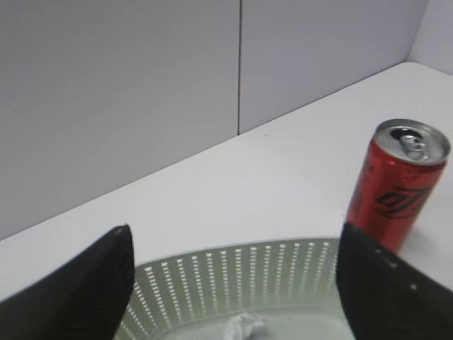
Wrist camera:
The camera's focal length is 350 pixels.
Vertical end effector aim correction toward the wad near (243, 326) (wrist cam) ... down
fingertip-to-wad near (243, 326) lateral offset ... right 1.0 cm
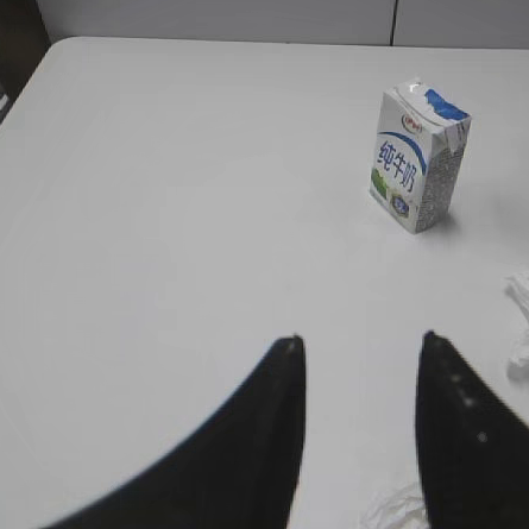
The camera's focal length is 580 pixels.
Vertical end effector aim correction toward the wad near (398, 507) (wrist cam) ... down
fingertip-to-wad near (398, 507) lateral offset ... right 2.4 cm
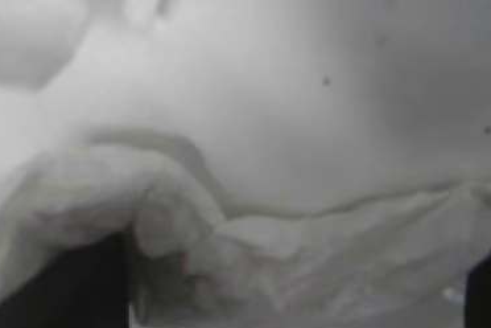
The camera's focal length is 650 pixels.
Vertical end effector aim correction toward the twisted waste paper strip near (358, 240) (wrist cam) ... up
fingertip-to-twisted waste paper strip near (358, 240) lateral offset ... right 1.1 cm
